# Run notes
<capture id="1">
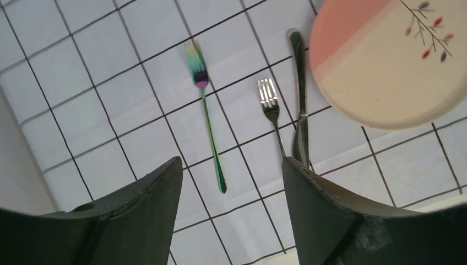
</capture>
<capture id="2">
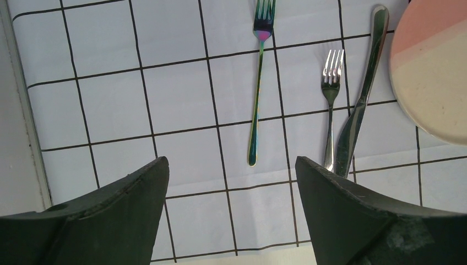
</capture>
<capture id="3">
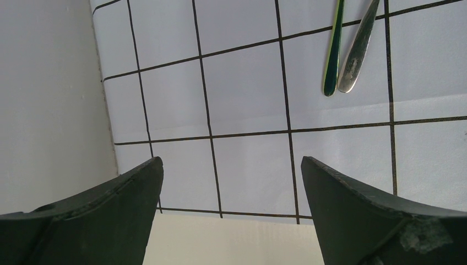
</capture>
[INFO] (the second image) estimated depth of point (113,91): 29.1 cm
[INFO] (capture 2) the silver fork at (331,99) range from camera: 28.8 cm
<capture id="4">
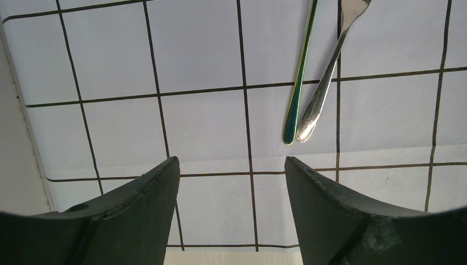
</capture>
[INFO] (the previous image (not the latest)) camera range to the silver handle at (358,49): 18.8 cm
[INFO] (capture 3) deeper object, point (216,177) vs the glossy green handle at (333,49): Point (216,177)
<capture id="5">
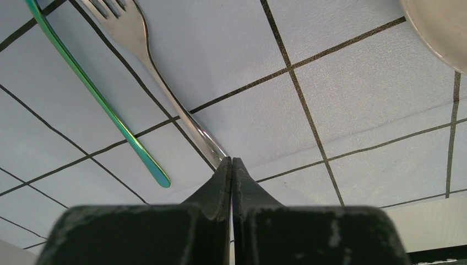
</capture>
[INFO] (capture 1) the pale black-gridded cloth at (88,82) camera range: 35.1 cm
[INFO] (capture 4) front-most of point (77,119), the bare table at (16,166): Point (77,119)
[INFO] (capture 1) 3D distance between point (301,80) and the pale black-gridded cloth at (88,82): 30.9 cm
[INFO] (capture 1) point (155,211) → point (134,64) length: 29.9 cm
